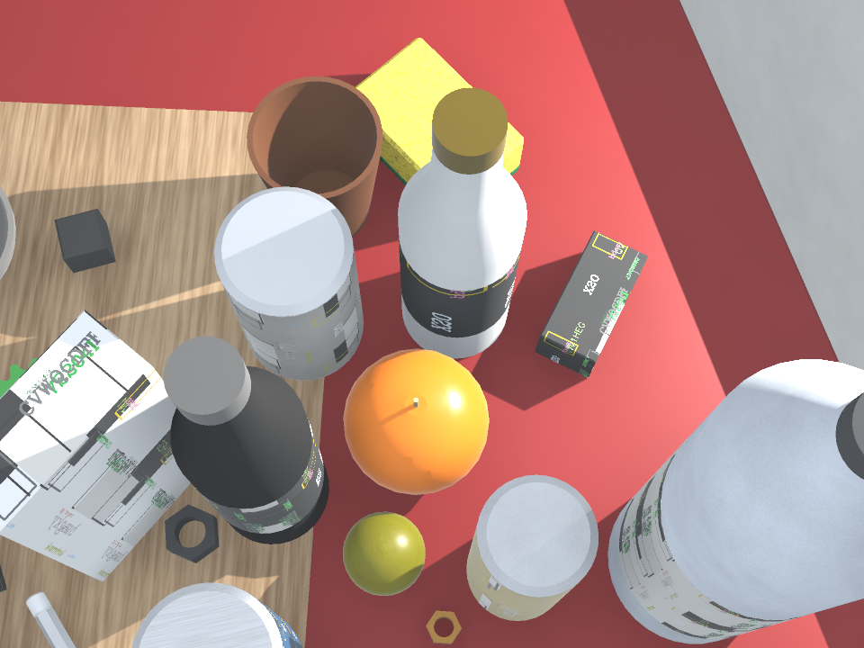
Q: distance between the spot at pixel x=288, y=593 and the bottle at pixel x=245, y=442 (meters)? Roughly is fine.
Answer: 0.18
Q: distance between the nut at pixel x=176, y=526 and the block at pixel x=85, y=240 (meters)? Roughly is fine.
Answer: 0.17
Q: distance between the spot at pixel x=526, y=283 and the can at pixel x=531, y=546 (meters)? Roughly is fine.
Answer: 0.22
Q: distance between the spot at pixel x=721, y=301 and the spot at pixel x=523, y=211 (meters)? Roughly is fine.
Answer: 0.19
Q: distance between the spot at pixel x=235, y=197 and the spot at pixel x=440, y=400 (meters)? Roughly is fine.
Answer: 0.19
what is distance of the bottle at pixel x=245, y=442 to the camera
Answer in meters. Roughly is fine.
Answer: 0.51
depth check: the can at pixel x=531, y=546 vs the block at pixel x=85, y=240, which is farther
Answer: block
